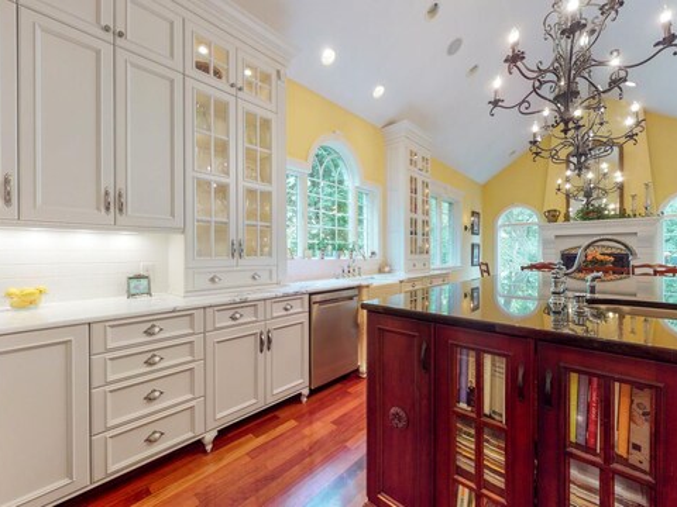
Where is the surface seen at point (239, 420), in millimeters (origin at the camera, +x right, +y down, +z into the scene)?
(-688, 1145, 2278)

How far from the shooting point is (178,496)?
167cm

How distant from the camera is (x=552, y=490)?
1004mm

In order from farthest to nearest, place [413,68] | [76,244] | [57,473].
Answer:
[413,68]
[76,244]
[57,473]

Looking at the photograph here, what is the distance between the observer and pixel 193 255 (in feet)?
7.29

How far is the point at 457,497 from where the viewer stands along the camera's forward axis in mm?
1226

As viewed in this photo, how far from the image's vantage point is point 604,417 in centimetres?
92

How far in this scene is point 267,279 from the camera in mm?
2709

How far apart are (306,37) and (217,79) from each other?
1.08 meters

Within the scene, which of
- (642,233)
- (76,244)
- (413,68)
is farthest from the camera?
(642,233)

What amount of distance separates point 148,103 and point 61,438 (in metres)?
1.82

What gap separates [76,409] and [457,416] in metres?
1.70

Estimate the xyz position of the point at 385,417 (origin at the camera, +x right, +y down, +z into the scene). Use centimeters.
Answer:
(20, 70, 144)

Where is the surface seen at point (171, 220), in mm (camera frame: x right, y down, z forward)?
(-1066, -209, 2098)

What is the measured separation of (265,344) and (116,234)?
1.24m

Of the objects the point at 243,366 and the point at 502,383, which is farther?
the point at 243,366

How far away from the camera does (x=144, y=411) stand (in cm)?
176

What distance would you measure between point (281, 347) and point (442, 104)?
4.10m

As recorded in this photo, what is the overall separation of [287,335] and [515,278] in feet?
6.32

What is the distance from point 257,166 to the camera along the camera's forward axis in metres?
2.63

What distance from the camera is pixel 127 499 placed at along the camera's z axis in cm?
165

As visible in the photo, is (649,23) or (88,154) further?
(649,23)

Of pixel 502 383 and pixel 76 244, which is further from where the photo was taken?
pixel 76 244
